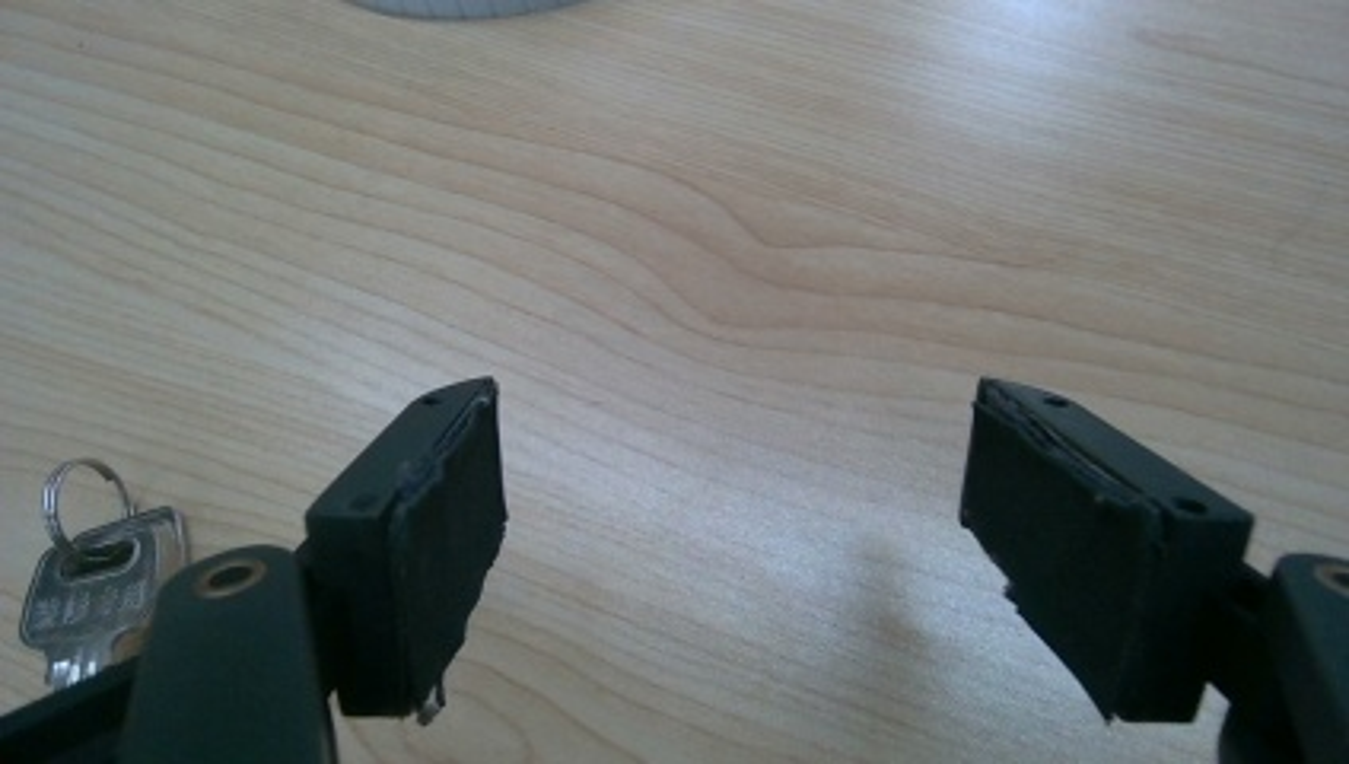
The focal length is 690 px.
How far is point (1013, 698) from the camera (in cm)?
11.9
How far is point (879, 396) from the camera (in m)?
0.146
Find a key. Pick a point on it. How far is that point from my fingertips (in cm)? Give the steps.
Where the fingertips would meet: at (728, 421), depth ≈ 11.2 cm
Key: at (90, 587), depth ≈ 12.5 cm
Forward = object depth - fingertip depth = 12.5 - 11.2 = 1.3 cm
Right of the fingertips ≈ -11.5 cm
Down from the fingertips ≈ 3.1 cm
Total distance = √(forward² + right² + down²) = √(1.3² + (-11.5)² + 3.1²) = 12.0 cm
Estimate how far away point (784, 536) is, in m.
0.134
